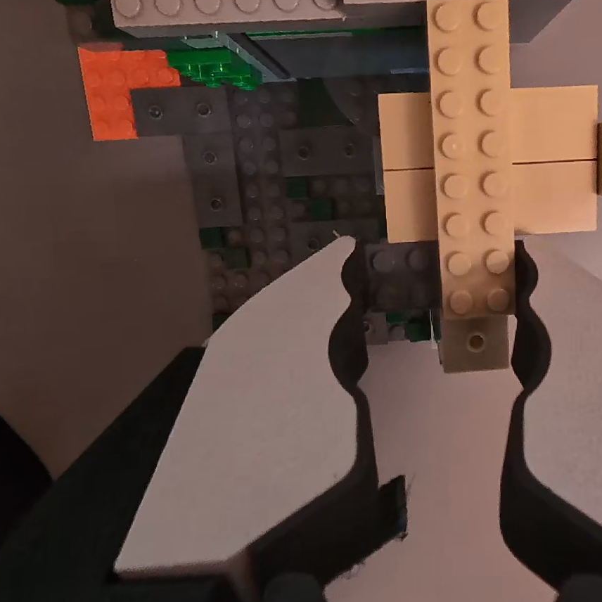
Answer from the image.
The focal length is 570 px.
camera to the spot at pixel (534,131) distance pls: The spot at pixel (534,131) is at a depth of 4in.
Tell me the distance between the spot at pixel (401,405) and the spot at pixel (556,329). The spot at pixel (401,405) and the spot at pixel (556,329) are 6in apart.
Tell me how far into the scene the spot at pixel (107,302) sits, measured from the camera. The distance from the camera to the spot at pixel (107,302) is 9in.
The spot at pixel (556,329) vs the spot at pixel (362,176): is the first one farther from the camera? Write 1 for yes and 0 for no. 0
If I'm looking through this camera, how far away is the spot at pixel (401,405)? The spot at pixel (401,405) appears at a camera distance of 9in.
